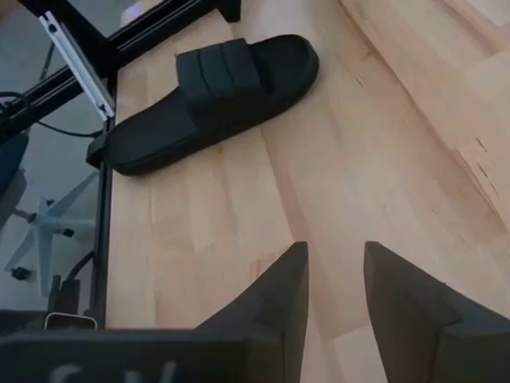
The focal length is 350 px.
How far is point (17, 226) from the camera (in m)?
1.93
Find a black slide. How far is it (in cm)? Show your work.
Position in the image: (242, 80)
Edge pixels: (186, 53), (224, 138)
Size in the image = √((224 − 186)² + (138 − 53)²) = 93 px
Real size ≈ 9.5 cm
Depth = focal length × real size / size in the image = 350 × 9.5 / 93 = 35.8 cm
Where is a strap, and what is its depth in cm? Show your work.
Position in the image: (219, 80)
Edge pixels: (182, 92), (256, 68)
Size in the image = √((256 − 182)² + (92 − 68)²) = 78 px
Real size ≈ 7.4 cm
Depth = focal length × real size / size in the image = 350 × 7.4 / 78 = 33.2 cm
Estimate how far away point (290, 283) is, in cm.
7.6
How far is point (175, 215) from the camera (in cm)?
34.3
